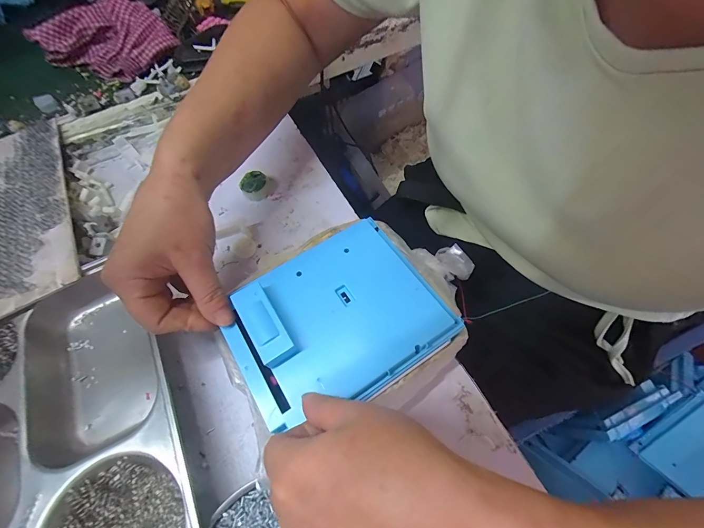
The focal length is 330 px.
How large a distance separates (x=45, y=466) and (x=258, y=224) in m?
0.258

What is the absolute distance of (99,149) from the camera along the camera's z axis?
0.442 metres

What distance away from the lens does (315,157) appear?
41.3 centimetres

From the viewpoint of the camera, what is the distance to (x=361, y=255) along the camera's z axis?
278 millimetres

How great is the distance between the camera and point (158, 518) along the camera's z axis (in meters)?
0.228

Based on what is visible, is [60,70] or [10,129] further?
[60,70]

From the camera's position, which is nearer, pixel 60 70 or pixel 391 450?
pixel 391 450

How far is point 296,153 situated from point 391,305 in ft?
0.851

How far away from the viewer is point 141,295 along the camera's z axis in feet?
0.729

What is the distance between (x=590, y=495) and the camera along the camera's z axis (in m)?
0.491

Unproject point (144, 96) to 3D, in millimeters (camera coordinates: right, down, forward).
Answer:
(-294, -237, 464)

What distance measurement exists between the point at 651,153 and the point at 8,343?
0.488 m

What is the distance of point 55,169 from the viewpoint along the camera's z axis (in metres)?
0.375

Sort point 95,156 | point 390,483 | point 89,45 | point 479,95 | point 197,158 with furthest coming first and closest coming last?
point 89,45 > point 95,156 > point 197,158 > point 479,95 > point 390,483

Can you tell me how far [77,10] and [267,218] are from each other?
513 millimetres

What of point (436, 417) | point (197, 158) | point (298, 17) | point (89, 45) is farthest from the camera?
point (89, 45)

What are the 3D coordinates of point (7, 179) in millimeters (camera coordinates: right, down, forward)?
(-385, -94, 366)

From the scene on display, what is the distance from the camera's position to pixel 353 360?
9.30 inches

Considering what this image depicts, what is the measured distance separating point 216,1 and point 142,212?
0.549m

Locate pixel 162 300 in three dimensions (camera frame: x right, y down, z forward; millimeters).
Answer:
(-135, 26, 233)

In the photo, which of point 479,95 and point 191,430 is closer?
point 479,95

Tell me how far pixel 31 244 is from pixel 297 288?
0.278 meters

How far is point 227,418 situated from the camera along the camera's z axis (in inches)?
10.91
